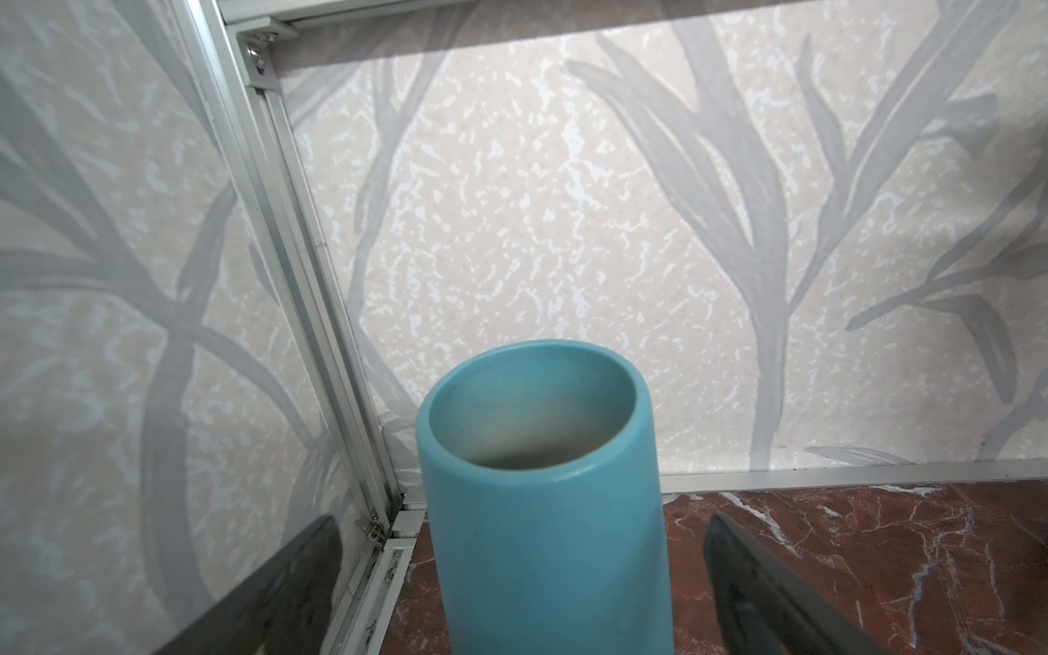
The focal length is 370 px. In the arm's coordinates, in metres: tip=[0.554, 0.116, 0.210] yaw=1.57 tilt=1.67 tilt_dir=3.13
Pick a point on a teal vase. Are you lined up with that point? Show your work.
Teal vase: pixel (544, 539)
Going straight down, the gripper lands at: (519, 538)
Error right in the image ≈ 0.007 m
Error up in the image ≈ -0.005 m
Image right, in the arm's axes = (cos(yaw), sin(yaw)) = (cos(1.57), sin(1.57)) = (0.001, 1.000)
Image up, in the arm's axes = (-sin(yaw), cos(yaw)) = (-1.000, 0.001)
Move = error right × image right + error up × image up = 0.007 × (0.001, 1.000) + (-0.005) × (-1.000, 0.001) = (0.005, 0.007) m
Target = tip + move = (0.554, 0.116) + (0.005, 0.007) = (0.559, 0.123) m
Distance to move = √(0.005² + 0.007²) = 0.009 m
Lined up (within 0.02 m)? 0.009 < 0.02, so yes
